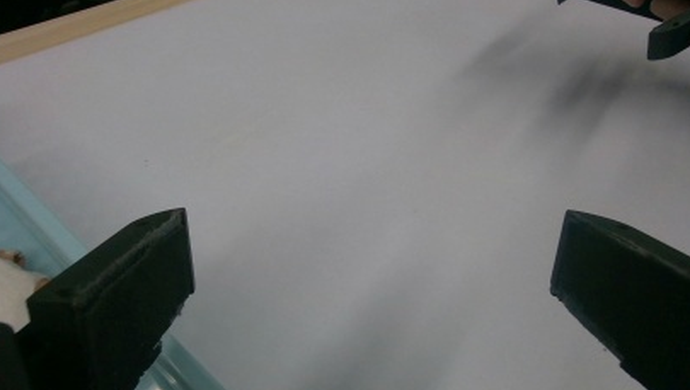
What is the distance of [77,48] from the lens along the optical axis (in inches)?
12.56

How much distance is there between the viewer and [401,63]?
349mm

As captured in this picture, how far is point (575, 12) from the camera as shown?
18.11 inches

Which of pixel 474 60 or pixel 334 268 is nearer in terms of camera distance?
pixel 334 268

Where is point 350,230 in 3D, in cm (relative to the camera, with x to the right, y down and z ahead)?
(0.3, 2.2, 22.3)

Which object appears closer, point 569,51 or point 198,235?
point 198,235

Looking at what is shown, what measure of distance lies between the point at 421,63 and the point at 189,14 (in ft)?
0.79

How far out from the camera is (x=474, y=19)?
423mm

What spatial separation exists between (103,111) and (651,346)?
12.77 inches

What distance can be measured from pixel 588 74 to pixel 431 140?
210 millimetres

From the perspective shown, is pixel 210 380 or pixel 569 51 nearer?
pixel 210 380

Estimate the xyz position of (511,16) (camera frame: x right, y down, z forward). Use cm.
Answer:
(19.7, -21.1, 43.8)

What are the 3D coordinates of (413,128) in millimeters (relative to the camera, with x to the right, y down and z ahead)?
(53, -52, 289)

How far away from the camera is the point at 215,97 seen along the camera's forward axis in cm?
29.3

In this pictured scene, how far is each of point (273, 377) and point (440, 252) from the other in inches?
4.50

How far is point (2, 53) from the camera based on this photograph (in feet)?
1.11

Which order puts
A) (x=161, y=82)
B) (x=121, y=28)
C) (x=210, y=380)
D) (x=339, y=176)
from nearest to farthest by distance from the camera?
(x=210, y=380), (x=339, y=176), (x=161, y=82), (x=121, y=28)

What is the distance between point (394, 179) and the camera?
25.3 cm

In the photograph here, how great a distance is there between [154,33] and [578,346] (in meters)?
0.41

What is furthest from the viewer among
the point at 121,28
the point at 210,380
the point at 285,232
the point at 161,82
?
the point at 121,28

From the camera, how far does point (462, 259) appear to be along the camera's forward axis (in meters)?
0.22

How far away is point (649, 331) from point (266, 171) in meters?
0.21

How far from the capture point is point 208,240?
8.26 inches
